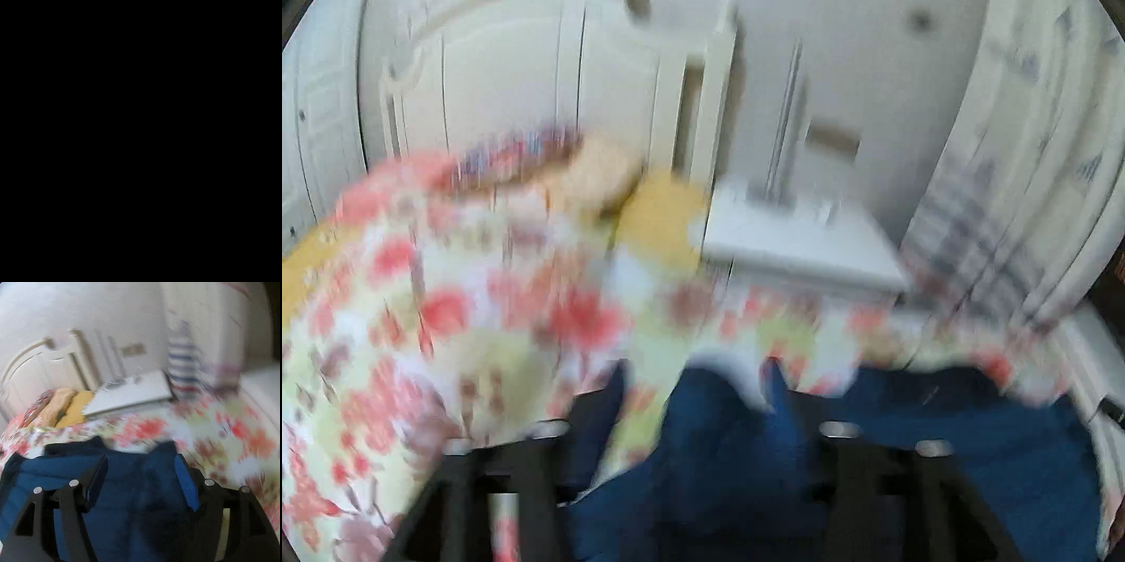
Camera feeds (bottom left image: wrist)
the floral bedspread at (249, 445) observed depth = 20.0 centimeters
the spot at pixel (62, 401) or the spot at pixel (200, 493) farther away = The spot at pixel (62, 401)
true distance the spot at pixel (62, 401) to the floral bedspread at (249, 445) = 109.9 centimeters
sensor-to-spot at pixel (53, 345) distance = 83.2 centimeters
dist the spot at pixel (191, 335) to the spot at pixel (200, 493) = 70.3 centimeters
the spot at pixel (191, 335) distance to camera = 53.1 centimeters
